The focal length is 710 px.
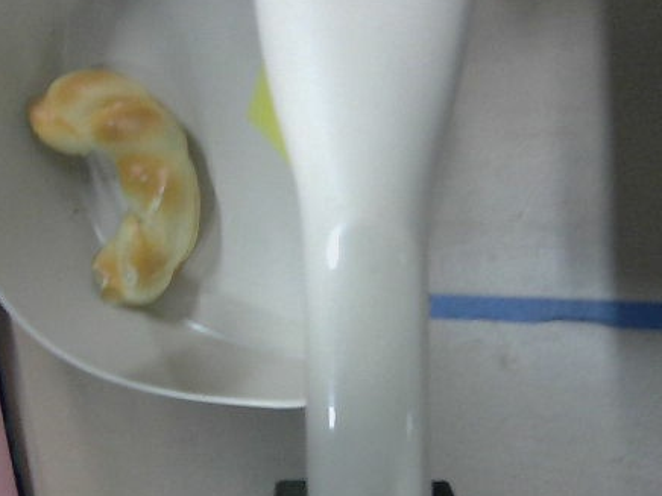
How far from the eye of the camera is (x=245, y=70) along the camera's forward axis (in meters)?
0.298

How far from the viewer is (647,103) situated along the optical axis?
0.228 m

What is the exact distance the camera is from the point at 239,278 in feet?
1.050

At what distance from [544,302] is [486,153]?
0.058 metres

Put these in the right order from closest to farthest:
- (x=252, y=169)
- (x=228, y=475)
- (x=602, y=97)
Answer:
(x=602, y=97) < (x=252, y=169) < (x=228, y=475)

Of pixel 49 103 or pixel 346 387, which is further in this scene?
pixel 49 103

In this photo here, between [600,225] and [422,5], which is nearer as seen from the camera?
[422,5]

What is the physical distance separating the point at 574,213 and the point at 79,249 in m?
0.221

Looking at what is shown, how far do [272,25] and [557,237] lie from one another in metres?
0.154

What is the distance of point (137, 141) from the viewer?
29.5cm

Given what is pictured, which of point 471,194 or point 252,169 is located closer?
point 471,194

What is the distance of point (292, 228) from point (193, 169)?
0.052 metres

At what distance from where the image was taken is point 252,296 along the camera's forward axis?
31.8 cm

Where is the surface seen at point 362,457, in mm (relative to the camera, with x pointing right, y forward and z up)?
(6, 127, -38)

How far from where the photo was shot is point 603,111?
9.23 inches

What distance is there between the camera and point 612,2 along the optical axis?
22.8 centimetres

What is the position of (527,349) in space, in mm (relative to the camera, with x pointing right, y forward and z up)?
(73, 264, -38)

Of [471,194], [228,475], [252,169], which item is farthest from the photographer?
[228,475]

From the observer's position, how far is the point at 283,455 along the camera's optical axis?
1.093 feet

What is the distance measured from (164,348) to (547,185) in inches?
6.98

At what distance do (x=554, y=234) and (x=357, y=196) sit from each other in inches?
5.68

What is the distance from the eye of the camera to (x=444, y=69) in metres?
0.127

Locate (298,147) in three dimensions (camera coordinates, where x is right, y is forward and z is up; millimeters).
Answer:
(-6, 131, 19)
